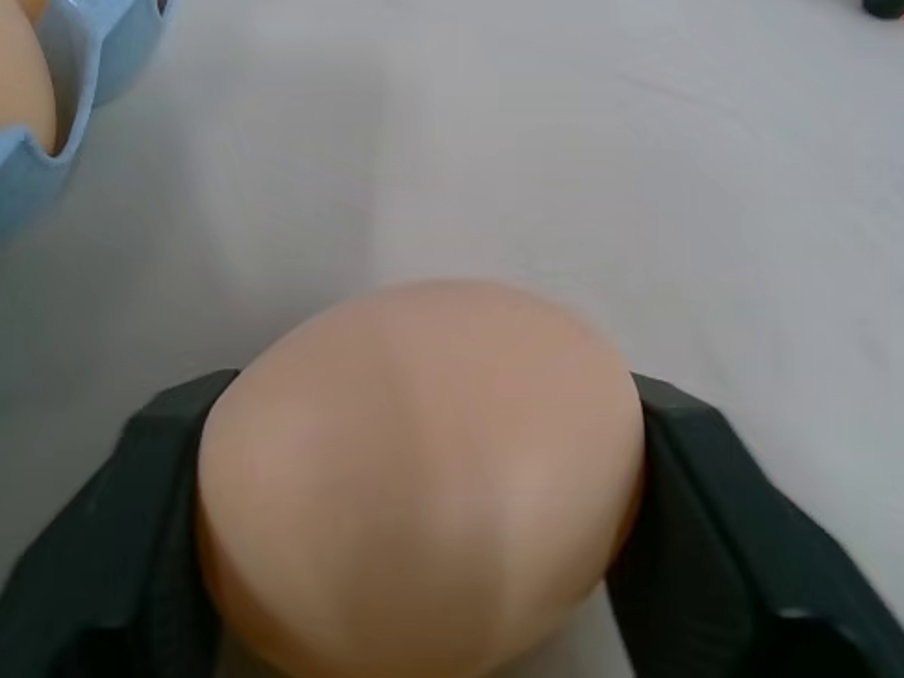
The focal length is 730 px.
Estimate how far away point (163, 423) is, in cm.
7.7
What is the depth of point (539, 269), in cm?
13.0
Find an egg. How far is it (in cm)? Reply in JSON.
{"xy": [423, 464], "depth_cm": 6.5}
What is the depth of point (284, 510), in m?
0.066
